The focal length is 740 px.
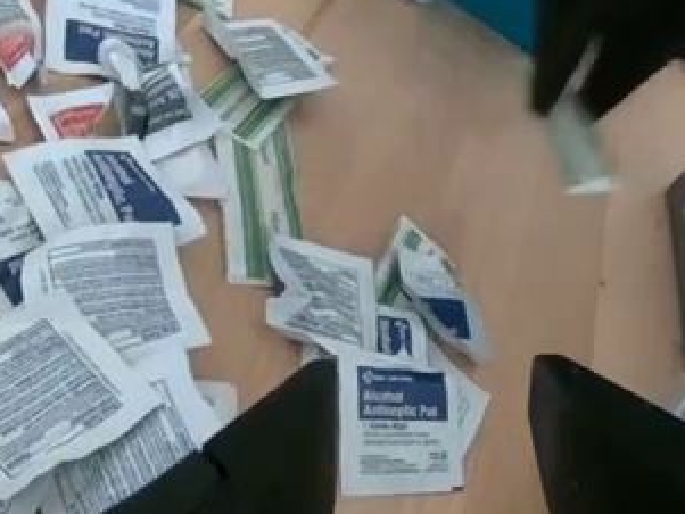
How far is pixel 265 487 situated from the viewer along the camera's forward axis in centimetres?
6.6

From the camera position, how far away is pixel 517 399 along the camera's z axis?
0.301m

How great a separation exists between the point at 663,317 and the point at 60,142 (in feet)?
0.982

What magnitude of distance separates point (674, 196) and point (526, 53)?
128 mm

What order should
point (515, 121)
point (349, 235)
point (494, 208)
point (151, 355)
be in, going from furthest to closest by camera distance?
point (515, 121)
point (494, 208)
point (349, 235)
point (151, 355)

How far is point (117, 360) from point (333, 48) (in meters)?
0.215

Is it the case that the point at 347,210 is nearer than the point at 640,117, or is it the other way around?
the point at 347,210

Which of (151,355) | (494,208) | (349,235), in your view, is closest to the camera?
(151,355)

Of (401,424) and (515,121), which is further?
(515,121)

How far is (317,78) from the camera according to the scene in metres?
0.339

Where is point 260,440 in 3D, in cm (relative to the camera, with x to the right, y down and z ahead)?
(-0.8, 1.9, 7.7)

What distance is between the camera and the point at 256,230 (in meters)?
0.285

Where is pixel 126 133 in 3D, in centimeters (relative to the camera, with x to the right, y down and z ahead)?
(-8.0, -4.6, 27.6)

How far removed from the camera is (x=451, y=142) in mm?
377

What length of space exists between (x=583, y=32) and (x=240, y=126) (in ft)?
0.474

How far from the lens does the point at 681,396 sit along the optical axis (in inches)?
9.47

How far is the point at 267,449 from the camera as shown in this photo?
74 millimetres

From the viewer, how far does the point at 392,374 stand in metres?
0.265

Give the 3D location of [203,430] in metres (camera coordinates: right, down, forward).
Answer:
(-0.040, 0.050, 0.213)

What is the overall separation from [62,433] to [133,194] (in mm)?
88

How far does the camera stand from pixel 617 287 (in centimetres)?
37.4

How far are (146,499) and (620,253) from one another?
0.367 m

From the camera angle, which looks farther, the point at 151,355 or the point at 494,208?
the point at 494,208
